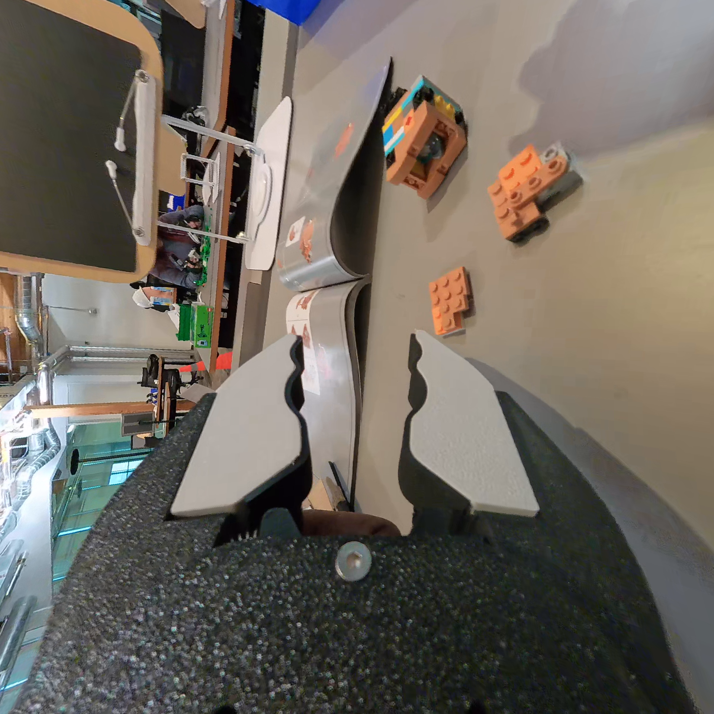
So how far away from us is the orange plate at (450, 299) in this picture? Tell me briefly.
The depth of the orange plate at (450, 299) is 0.167 meters.

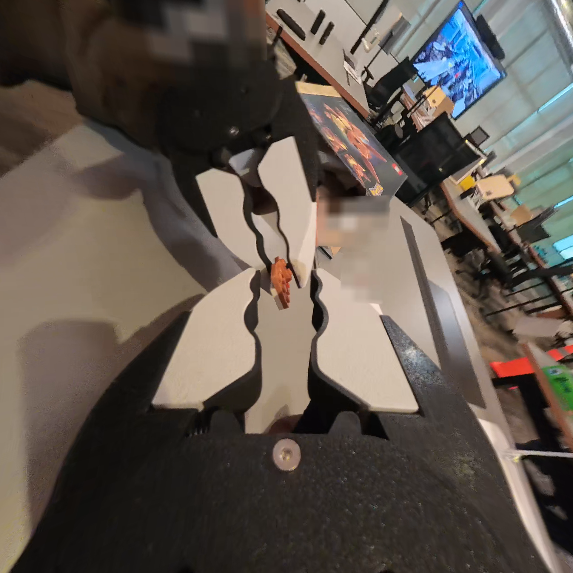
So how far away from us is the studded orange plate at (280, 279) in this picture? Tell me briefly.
The depth of the studded orange plate at (280, 279) is 0.142 meters.

